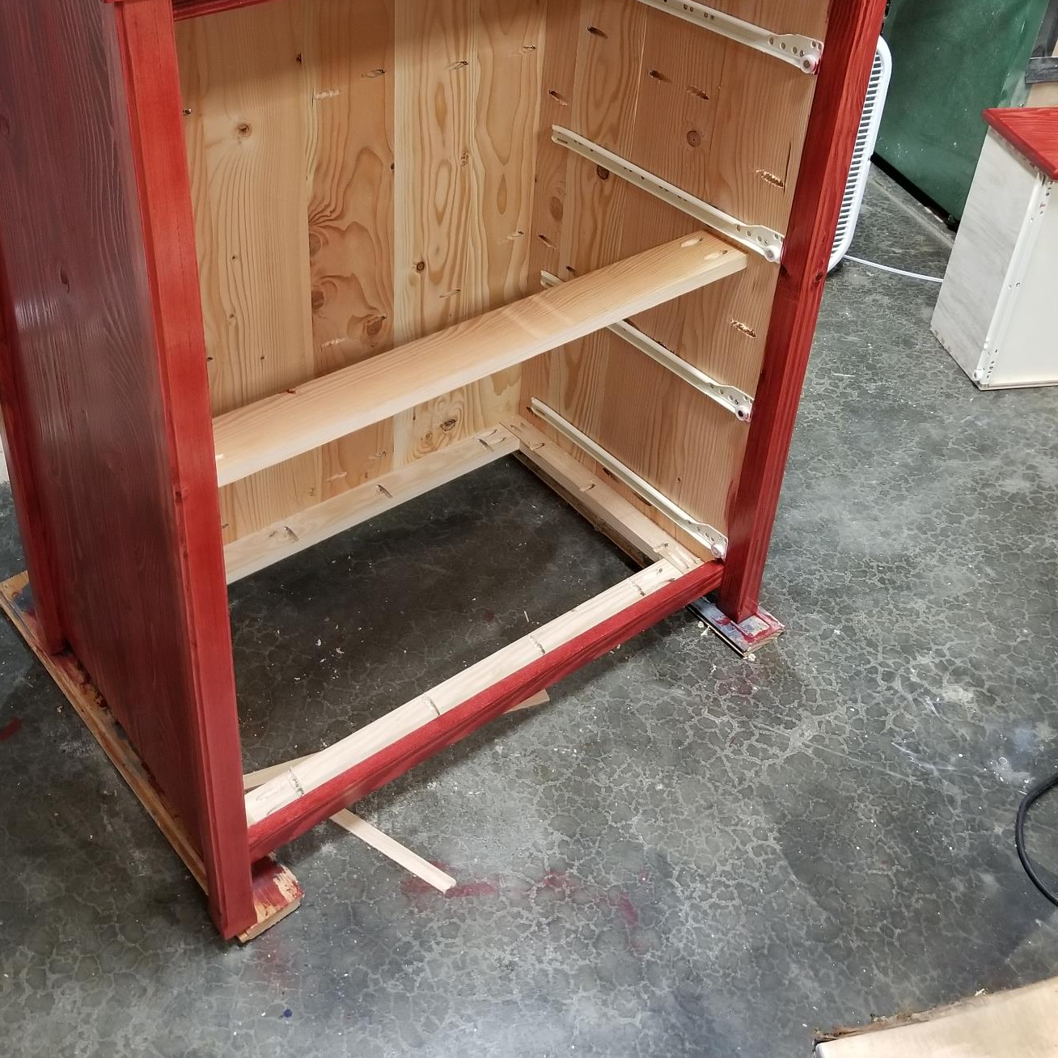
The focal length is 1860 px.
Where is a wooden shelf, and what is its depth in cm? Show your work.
Pixel: (461, 356)
Opposite edges: (217, 452), (731, 247)
Apparent size = sqrt((731 - 217)^2 + (452 - 247)^2) = 553 px
Real size: about 53.6 cm
Distance = focal length * real size / apparent size = 1860 * 53.6 / 553 = 180.3 cm
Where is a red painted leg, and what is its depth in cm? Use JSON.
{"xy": [817, 213], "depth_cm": 187.2}
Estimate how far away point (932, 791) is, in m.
1.965
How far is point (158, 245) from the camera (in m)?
1.438
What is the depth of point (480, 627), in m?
2.154
